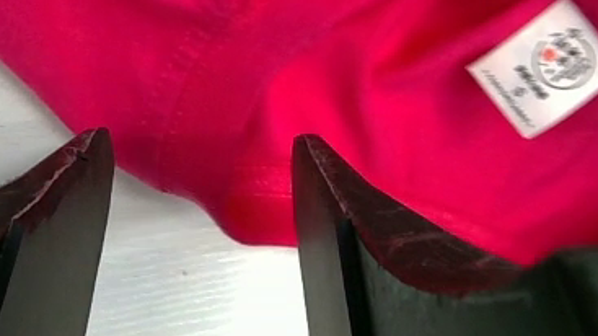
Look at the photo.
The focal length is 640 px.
Is the small white label small enough across to fit a 1 cm opening? Answer: No
